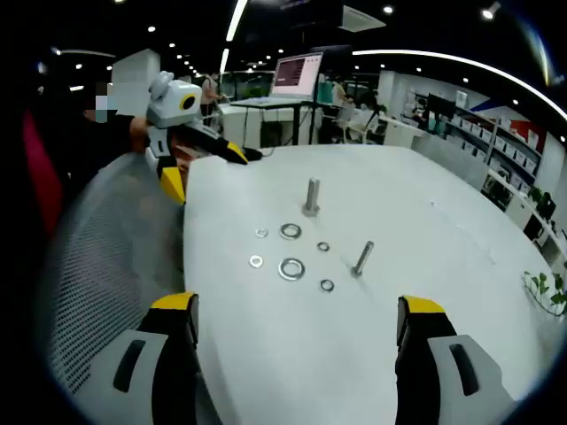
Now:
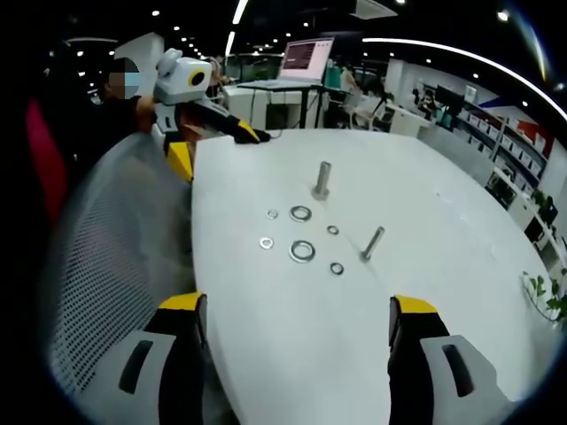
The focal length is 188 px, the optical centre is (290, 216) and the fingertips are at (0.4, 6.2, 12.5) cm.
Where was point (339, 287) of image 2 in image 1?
[331, 303]
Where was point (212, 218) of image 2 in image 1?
[203, 237]
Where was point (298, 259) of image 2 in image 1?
[287, 276]
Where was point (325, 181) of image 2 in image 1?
[315, 198]
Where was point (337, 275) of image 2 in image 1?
[327, 292]
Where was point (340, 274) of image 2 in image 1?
[331, 290]
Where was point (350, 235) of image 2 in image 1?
[341, 250]
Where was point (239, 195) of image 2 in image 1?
[230, 214]
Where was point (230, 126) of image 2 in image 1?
[220, 147]
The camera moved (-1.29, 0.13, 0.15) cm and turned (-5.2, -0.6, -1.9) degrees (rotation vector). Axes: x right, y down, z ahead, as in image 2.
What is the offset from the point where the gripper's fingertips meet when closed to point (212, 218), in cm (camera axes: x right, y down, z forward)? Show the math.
In image 1: (203, 237)
Lens distortion: small
With the camera's turn undone = (203, 237) rotated by (5.2, 0.6, 1.9) degrees = (205, 217)
Shift in x = 205 - 212 = -7 px, too small to triangulate
Depth ~ 28.2 cm
Right of the camera ~ -12.4 cm
Down from the camera ~ 0.2 cm
Offset = (right, down, depth) - fingertips = (-12.4, 0.2, 28.2) - (0.4, 6.2, 12.5) = (-12.8, -6.0, 15.7) cm
Is that point where the fingertips would close? no
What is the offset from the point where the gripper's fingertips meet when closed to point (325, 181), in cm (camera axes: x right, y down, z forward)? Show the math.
In image 1: (315, 198)
Lens distortion: small
With the camera's turn undone = (315, 198) rotated by (5.2, 0.6, 1.9) degrees = (318, 181)
Shift in x = 318 - 325 = -7 px, too small to triangulate
Depth ~ 31.8 cm
Right of the camera ~ 6.1 cm
Down from the camera ~ -6.0 cm
Offset = (right, down, depth) - fingertips = (6.1, -6.0, 31.8) - (0.4, 6.2, 12.5) = (5.7, -12.2, 19.3) cm
Is that point where the fingertips would close? no
